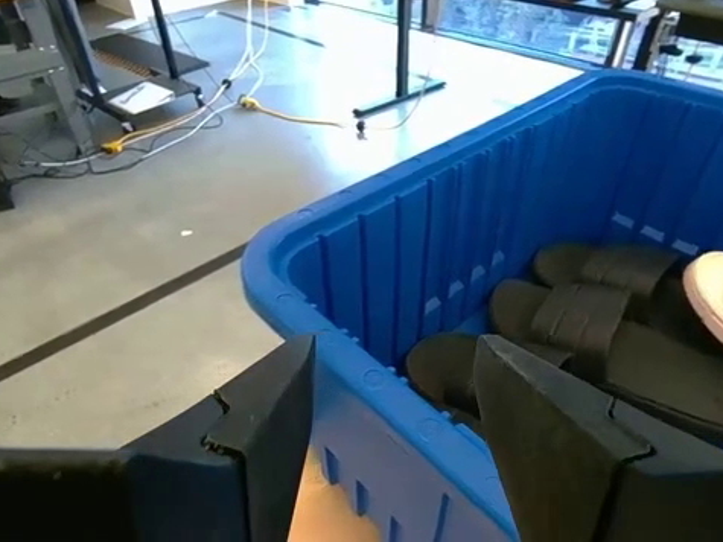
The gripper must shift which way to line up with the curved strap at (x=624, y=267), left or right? right
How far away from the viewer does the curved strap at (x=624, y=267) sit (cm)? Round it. 46
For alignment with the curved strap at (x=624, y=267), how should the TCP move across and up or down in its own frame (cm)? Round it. right 25; down 10
